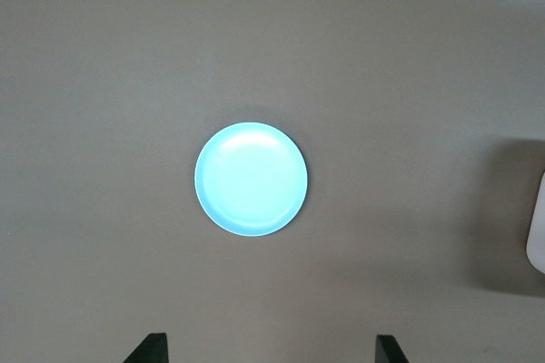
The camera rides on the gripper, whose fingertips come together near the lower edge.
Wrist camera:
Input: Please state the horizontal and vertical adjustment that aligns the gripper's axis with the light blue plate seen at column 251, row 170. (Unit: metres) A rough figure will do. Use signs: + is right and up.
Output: [-0.06, 0.11]
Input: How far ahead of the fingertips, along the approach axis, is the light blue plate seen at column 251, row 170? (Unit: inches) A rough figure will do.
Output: 17
